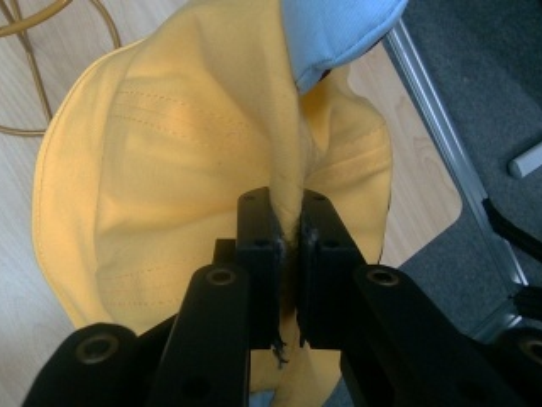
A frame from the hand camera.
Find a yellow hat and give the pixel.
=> (165,160)
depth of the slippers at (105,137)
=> No slippers in this image
